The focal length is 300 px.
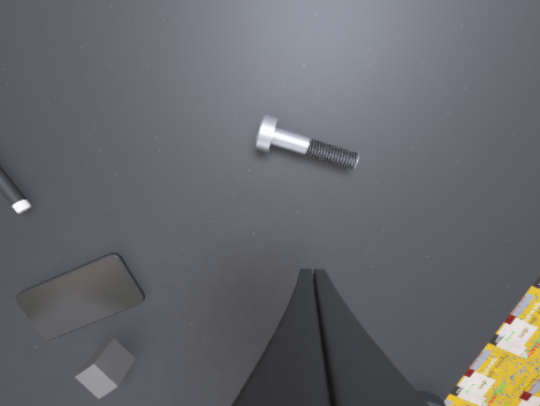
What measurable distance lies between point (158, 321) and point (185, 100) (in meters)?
0.291

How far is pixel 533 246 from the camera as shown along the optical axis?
35.9cm

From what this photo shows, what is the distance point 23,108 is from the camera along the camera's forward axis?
344 millimetres

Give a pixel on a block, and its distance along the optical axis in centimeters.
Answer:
(105, 368), 38.9 centimeters

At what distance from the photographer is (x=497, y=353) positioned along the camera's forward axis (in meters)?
1.253

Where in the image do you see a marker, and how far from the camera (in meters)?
(4, 182), 0.355 meters

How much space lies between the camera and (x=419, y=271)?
37.5 cm

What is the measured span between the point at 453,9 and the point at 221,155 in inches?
11.17

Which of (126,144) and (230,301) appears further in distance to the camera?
(230,301)

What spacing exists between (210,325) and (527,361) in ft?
5.025

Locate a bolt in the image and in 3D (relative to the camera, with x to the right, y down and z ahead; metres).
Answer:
(302,144), at (0.034, -0.061, 0.311)

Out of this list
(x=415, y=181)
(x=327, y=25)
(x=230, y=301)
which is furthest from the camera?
(x=230, y=301)

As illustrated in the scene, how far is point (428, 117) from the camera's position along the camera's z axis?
0.325 m

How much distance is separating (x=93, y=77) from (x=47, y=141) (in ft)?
0.312

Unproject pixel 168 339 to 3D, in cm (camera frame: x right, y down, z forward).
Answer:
(-14.0, 18.9, 42.1)

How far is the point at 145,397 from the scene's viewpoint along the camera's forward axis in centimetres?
45.1

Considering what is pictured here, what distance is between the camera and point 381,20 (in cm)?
30.1

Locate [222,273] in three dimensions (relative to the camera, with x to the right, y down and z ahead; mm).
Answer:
(-61, 91, 389)

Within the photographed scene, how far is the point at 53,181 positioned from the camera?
14.41 inches

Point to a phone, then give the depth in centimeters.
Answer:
[81,297], 39.9 centimeters

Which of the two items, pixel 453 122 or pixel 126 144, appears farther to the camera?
pixel 126 144
